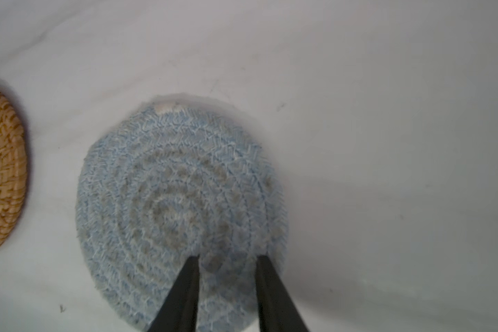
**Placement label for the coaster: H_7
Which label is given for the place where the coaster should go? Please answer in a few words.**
Label H_7

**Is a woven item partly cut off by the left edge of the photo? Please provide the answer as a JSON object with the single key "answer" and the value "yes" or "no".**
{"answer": "yes"}

**vertical gripper-frame offset to the grey-blue coaster at <179, 201>? Tell me briefly.**
15 millimeters up relative to the gripper axis.

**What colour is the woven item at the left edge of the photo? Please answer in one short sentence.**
The item at the left edge is orange-brown.

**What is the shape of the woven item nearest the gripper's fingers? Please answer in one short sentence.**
The woven item is round.

**Compared with the jaws, is the grey-blue coaster at <179, 201> on the left or the right? Tell me briefly.**
Left.

**If I'm looking through this camera, how far away is the grey-blue coaster at <179, 201>? Tell me briefly.**
107 millimeters from the camera.

